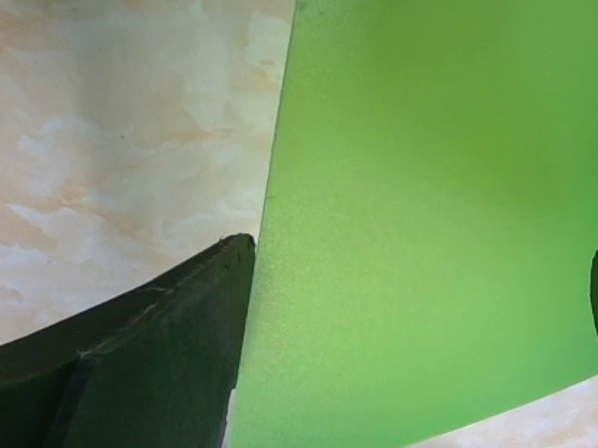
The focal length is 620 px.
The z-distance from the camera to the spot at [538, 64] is 6.5 in.
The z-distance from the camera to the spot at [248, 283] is 6.0 in.
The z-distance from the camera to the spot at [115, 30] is 7.4 in.
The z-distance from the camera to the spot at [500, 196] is 7.4 in.
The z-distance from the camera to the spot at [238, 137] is 8.3 in.
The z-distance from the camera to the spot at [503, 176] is 7.2 in.
